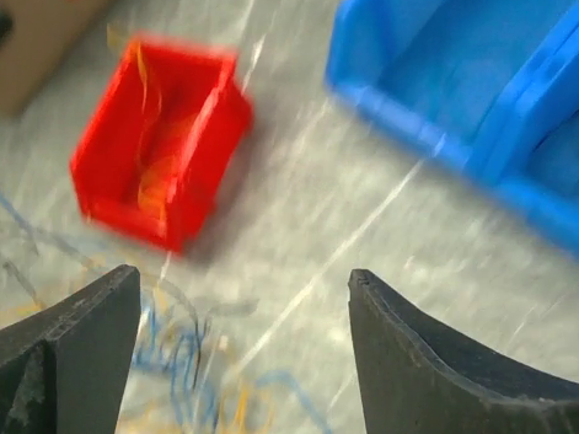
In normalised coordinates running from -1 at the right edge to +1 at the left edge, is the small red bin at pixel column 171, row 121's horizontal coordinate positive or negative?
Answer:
positive
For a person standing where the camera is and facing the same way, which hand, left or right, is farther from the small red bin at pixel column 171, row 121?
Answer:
right
